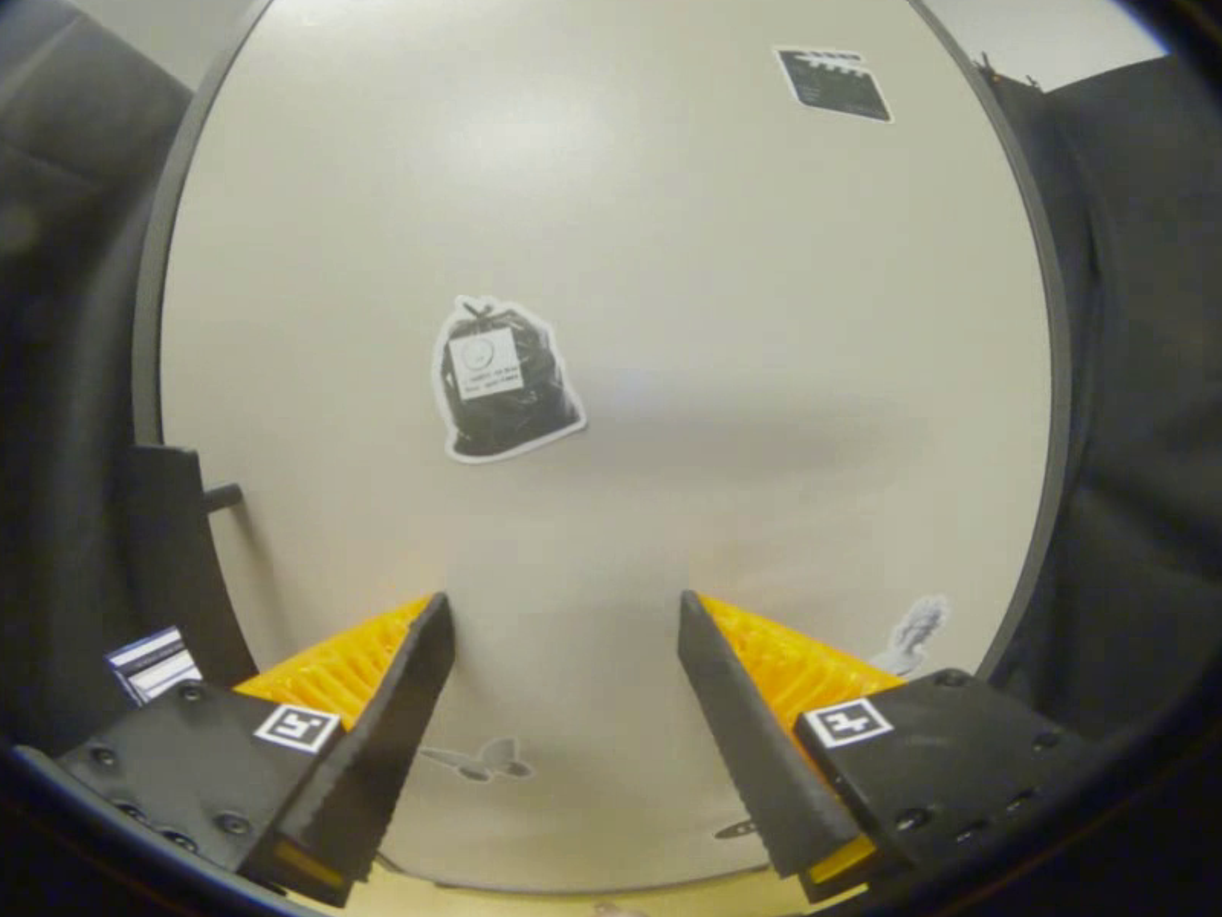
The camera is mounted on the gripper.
Determine whether the black bag at (x=509, y=405) is narrower than 2 inches. Yes or no?
Yes
